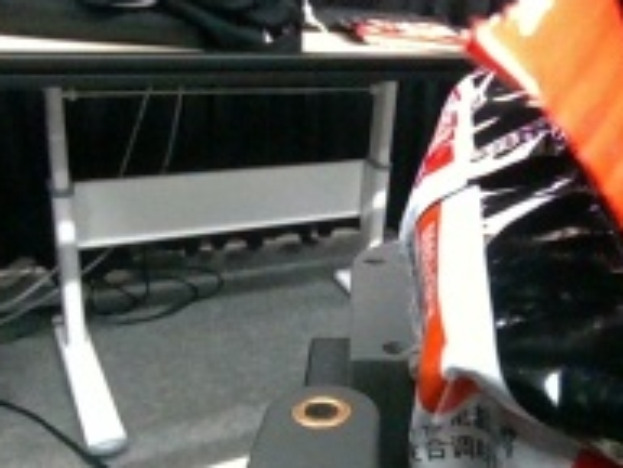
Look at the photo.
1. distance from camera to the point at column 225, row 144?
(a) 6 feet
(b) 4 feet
(a) 6 feet
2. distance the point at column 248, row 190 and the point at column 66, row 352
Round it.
2 feet
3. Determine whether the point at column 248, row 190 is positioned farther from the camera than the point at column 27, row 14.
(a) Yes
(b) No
(a) Yes
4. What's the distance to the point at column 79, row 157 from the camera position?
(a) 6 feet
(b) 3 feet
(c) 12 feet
(a) 6 feet
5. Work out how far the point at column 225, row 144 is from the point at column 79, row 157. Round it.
1 foot
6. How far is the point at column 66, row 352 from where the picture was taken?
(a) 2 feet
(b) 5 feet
(b) 5 feet
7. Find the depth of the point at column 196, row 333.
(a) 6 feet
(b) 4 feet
(a) 6 feet
